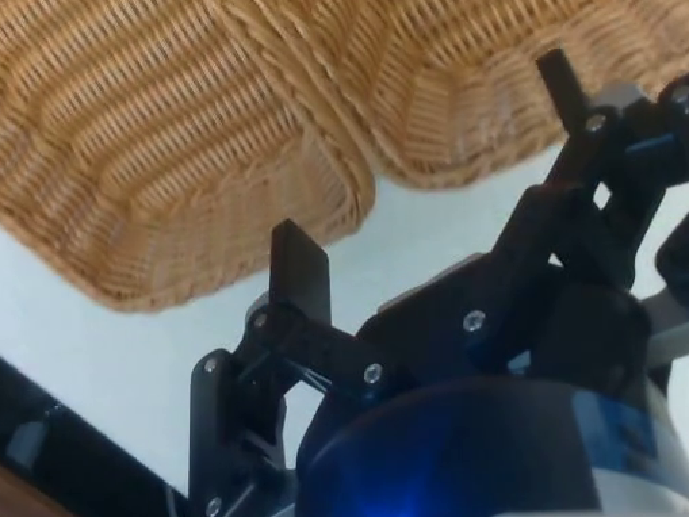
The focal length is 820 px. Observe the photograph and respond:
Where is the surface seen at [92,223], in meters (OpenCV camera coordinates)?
(-0.147, -0.020, 0.478)

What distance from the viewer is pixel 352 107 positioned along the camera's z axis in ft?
1.214

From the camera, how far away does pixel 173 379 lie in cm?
63.2

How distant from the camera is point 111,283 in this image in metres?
0.478

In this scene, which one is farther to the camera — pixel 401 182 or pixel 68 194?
pixel 68 194

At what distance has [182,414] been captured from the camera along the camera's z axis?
0.668m

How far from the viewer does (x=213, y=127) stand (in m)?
0.449

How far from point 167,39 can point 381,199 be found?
0.498 feet

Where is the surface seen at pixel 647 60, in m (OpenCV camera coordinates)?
(0.127, -0.083, 0.352)

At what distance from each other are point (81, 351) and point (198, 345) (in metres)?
0.094

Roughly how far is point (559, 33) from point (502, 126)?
49 millimetres

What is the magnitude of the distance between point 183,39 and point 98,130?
3.21 inches

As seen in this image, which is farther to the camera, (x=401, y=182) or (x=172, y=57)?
(x=172, y=57)

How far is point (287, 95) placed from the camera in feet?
1.202

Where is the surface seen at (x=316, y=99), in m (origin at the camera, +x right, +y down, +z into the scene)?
(-0.013, -0.071, 0.367)

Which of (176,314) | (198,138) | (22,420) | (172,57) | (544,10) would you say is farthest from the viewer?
(22,420)

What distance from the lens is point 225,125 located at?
44.7cm

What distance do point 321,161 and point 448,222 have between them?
101mm

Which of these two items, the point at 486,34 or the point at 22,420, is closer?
the point at 486,34

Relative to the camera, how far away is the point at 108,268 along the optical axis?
48.0 cm

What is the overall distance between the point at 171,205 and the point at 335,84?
16.9 centimetres

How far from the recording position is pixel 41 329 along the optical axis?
60.6 centimetres

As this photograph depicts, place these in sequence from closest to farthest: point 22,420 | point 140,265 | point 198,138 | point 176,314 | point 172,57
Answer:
point 172,57 → point 198,138 → point 140,265 → point 176,314 → point 22,420
